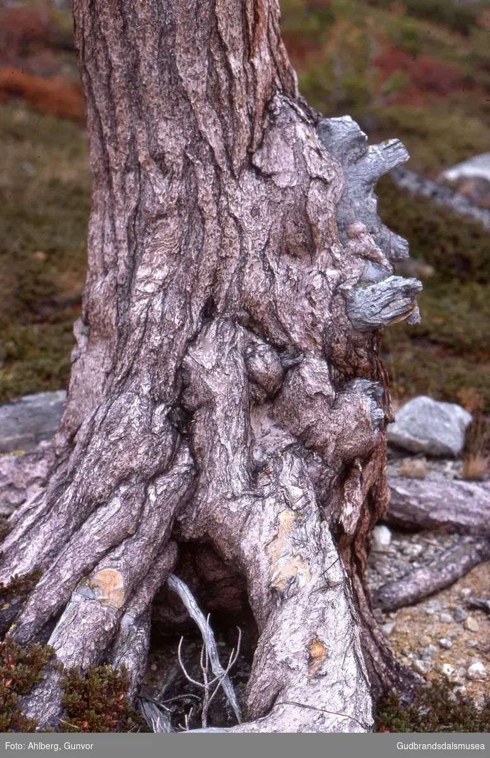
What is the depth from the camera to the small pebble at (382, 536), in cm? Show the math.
Opposite edges: (381, 524), (381, 551)
True size across the view: about 21.7 cm
Apparent size = 551 - 524 = 27 px
Focal length: about 620 px
Depth = focal length * true size / apparent size = 620 * 21.7 / 27 = 498.3 cm
